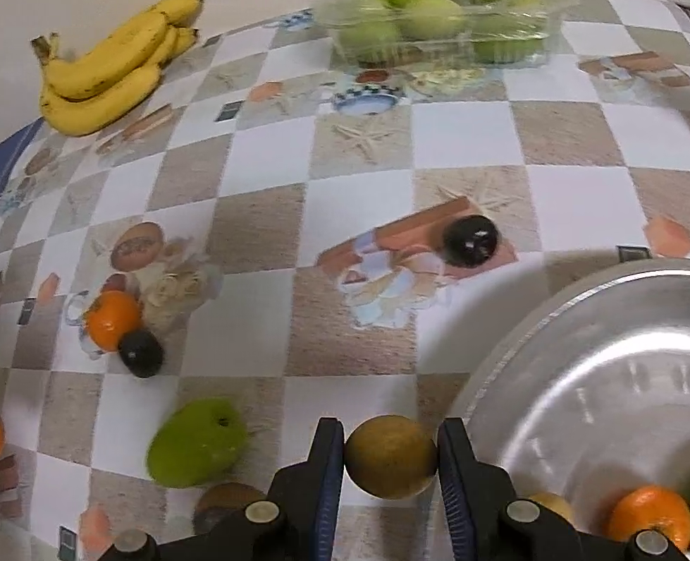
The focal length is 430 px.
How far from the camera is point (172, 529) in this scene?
0.617 feet

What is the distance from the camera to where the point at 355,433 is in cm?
11.4

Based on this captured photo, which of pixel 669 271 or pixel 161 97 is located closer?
pixel 669 271

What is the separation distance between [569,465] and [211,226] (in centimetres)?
24.7

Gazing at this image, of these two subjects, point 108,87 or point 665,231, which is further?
point 108,87

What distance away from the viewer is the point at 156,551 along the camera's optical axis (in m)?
0.062

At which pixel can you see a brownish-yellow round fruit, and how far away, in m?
(390, 456), 0.107 m

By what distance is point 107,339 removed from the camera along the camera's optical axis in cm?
22.9

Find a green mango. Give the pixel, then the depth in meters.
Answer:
(196, 442), 0.176 meters

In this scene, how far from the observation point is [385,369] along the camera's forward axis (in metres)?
0.200

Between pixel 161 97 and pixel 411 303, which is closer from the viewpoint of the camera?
pixel 411 303

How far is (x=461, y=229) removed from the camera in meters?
0.200

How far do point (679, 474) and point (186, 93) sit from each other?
0.468m

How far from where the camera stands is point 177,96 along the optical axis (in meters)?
0.374

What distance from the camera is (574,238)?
0.667 feet

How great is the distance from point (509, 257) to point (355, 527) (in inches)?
5.94

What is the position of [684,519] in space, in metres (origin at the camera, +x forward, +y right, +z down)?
(0.107, 0.128, 0.089)

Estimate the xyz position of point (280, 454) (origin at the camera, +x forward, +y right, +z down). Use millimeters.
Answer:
(194, -32, 82)

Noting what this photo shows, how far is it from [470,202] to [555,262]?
5.8 centimetres

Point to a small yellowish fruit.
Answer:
(550,506)
